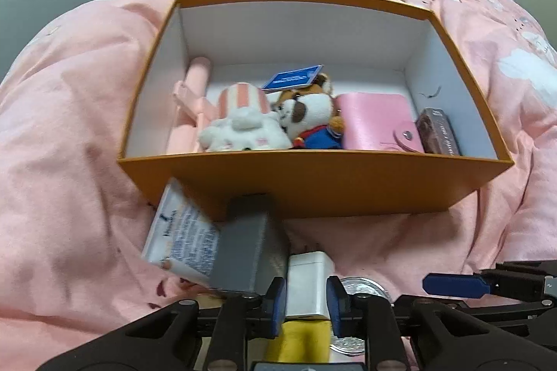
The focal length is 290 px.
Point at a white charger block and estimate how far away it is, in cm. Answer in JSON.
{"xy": [309, 271], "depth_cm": 23.9}
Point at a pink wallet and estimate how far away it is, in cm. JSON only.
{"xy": [378, 121], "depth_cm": 25.6}
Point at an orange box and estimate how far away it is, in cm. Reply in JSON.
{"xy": [371, 44], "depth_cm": 31.8}
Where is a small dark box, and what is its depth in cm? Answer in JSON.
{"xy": [253, 242], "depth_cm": 18.9}
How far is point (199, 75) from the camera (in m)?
0.293
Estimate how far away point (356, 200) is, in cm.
24.3
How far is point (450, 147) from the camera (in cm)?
26.2
